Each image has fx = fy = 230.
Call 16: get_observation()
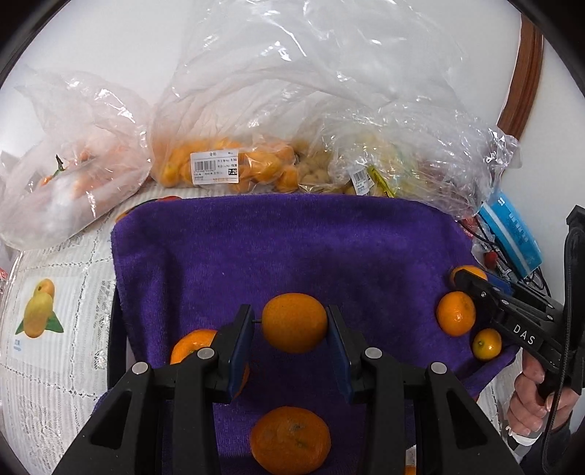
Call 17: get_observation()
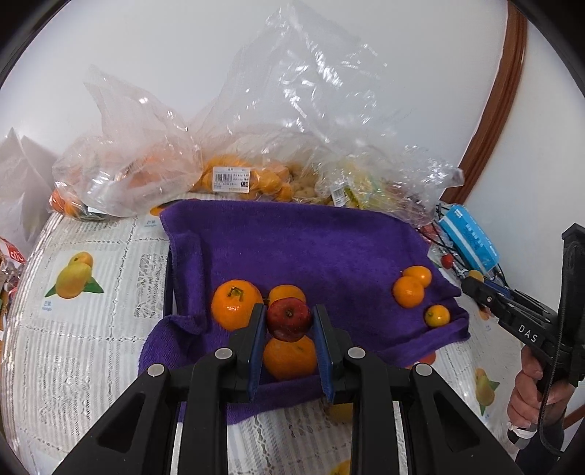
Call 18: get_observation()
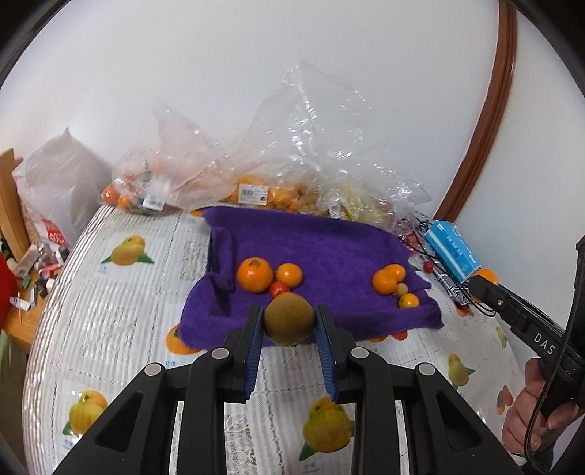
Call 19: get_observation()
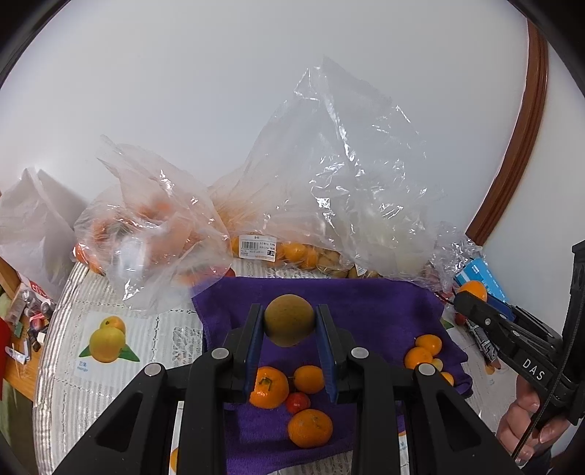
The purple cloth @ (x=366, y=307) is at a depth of 313 millimeters.
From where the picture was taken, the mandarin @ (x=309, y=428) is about 155 millimeters away.
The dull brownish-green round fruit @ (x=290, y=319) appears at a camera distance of 104 millimeters.
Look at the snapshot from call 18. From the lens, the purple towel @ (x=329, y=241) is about 402 millimeters away.
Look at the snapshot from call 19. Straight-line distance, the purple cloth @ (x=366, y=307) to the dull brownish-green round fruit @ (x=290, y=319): 242 millimeters.
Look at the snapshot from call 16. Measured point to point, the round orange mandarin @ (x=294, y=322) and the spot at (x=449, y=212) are 254 millimeters apart.
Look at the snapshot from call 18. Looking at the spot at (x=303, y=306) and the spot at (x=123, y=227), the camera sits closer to the spot at (x=303, y=306).
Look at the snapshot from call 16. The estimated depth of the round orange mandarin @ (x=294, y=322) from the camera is 100 millimeters.
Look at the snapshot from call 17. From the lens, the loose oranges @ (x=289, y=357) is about 150 millimeters away.
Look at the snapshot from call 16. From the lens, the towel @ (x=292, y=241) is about 198 millimeters away.
